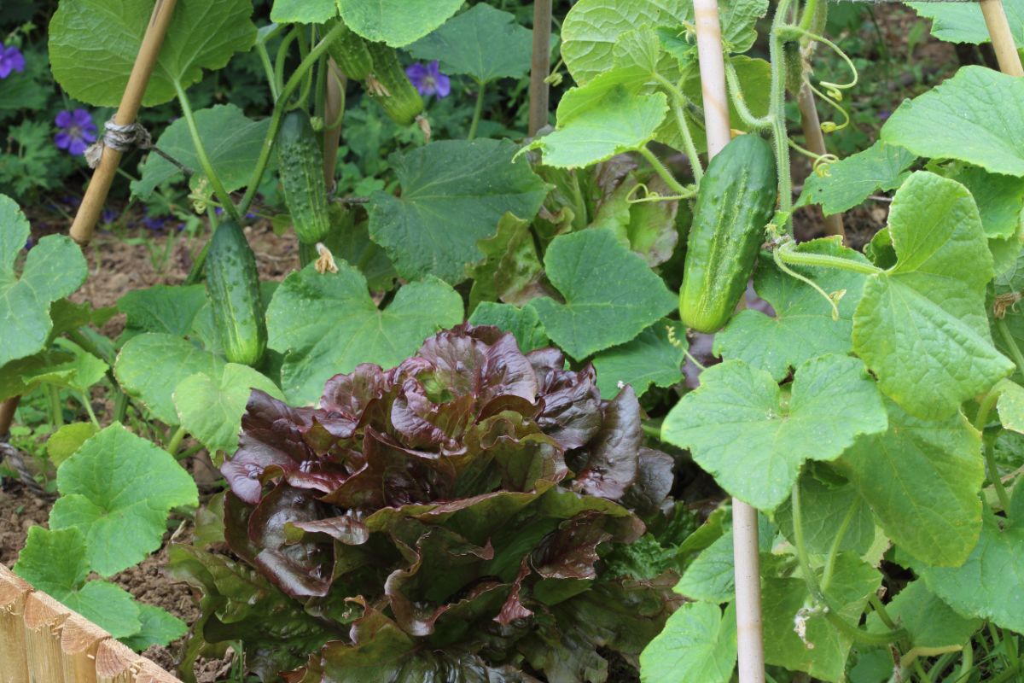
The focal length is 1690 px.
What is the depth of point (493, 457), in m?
1.224
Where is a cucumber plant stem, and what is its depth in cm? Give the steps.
Position in the image: (205, 157)
Endpoints: (174, 81), (240, 224)
Size in pixels = √((240 - 174)² + (224 - 81)²) = 157 px
True size ≈ 13.9 cm
Distance = focal length · true size / size in pixels = 1690 · 13.9 / 157 = 149.6 cm
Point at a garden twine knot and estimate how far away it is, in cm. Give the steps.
Position in the image: (119, 140)
Endpoints: (85, 153), (147, 130)
Size in pixels = √((147 - 85)² + (153 - 130)²) = 66 px
True size ≈ 5.6 cm
Distance = focal length · true size / size in pixels = 1690 · 5.6 / 66 = 143.4 cm
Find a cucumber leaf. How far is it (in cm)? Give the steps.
Position in the image: (931, 302)
Endpoints: (927, 417), (935, 175)
Size in pixels = √((935 - 927)² + (417 - 175)²) = 242 px
True size ≈ 14.6 cm
Distance = focal length · true size / size in pixels = 1690 · 14.6 / 242 = 102.0 cm
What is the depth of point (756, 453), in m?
1.004
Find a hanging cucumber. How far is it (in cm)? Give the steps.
Position in the image: (726, 231)
Endpoints: (697, 329), (754, 135)
Size in pixels = √((754 - 697)² + (329 - 135)²) = 202 px
True size ≈ 13.6 cm
Distance = focal length · true size / size in pixels = 1690 · 13.6 / 202 = 113.8 cm
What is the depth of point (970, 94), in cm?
114.2
